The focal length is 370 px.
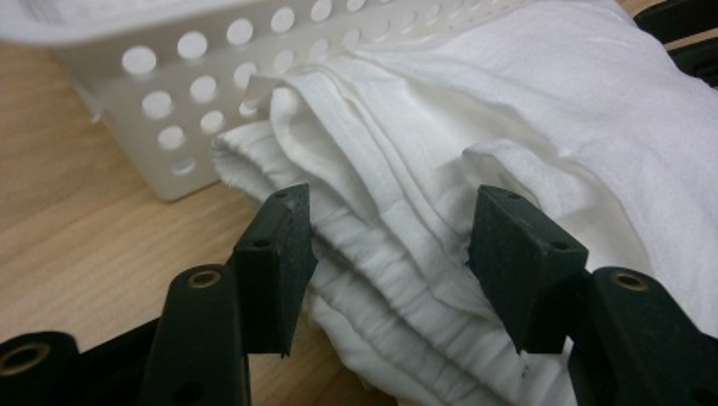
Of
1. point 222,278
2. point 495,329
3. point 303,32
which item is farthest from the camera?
point 303,32

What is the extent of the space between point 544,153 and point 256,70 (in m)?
0.09

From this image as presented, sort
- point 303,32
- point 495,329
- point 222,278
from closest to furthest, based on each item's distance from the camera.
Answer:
point 222,278, point 495,329, point 303,32

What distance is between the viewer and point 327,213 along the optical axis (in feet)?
0.34

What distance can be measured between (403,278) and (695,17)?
0.26 meters

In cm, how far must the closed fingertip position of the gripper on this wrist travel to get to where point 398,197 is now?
1.7

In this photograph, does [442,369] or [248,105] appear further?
[248,105]

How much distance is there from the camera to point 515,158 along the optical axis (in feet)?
0.32

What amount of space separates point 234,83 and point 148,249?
73 mm

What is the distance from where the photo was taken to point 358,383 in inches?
4.95

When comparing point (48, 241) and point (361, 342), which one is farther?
point (48, 241)

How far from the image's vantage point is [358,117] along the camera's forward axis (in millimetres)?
104

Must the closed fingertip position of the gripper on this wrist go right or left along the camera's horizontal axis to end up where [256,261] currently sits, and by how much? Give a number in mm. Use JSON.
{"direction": "left", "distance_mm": 29}

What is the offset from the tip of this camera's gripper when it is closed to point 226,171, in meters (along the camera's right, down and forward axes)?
(-0.056, -0.018, 0.014)

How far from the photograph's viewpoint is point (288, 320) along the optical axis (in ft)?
0.26

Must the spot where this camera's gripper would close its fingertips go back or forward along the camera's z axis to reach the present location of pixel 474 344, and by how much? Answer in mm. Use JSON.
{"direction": "back", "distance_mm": 22}

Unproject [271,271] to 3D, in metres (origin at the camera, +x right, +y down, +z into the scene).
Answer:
(-0.017, 0.013, 0.071)

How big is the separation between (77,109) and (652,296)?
22.7 centimetres

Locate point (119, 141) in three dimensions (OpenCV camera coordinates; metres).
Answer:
(-0.080, -0.021, 0.122)

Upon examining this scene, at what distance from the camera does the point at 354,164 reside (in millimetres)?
98

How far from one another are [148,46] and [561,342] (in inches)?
4.79

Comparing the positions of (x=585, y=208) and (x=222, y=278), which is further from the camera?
(x=585, y=208)

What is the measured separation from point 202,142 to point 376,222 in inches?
2.97

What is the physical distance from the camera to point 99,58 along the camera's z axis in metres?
0.09

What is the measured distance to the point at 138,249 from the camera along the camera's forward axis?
14.2 centimetres

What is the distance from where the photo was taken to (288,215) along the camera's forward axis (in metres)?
0.08

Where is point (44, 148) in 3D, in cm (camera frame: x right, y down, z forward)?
(-14.0, -2.5, 16.2)
